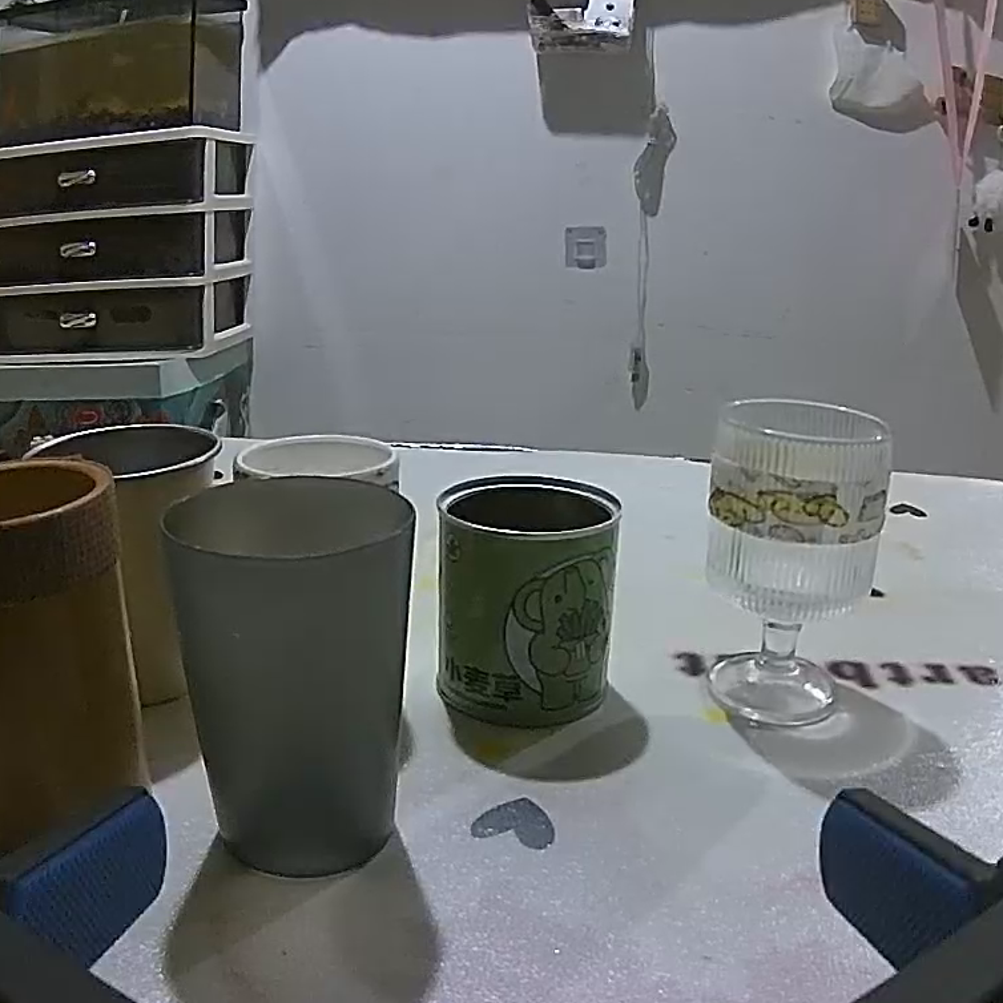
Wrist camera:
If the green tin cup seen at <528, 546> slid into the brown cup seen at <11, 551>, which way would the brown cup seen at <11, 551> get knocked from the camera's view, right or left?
left

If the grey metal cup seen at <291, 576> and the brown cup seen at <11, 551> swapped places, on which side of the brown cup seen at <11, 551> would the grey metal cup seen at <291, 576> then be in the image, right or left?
left

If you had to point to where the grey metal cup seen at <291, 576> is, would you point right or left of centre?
left

